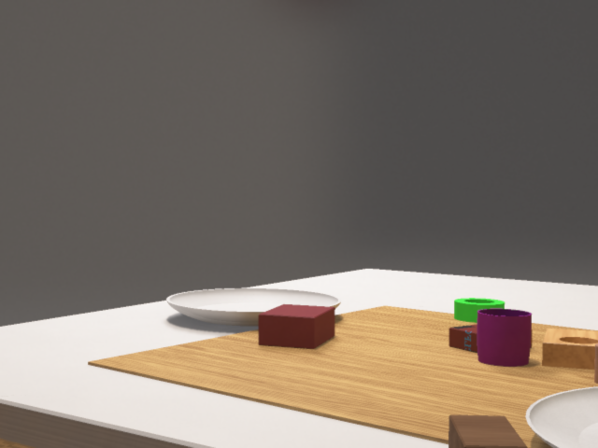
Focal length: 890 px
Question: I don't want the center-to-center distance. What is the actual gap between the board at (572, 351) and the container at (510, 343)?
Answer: around 0.4 inches

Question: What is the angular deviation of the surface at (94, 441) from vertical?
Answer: around 0°

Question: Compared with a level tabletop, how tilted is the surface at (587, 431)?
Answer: around 2°

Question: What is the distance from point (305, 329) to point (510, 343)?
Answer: around 6.8 inches

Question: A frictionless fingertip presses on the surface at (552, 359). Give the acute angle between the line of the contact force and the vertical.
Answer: around 90°

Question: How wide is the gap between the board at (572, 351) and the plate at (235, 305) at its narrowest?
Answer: around 8.6 inches

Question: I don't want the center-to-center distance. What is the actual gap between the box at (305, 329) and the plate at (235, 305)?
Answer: around 0.4 inches

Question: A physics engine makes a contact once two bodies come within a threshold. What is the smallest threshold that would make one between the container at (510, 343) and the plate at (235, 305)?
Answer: around 7.5 inches

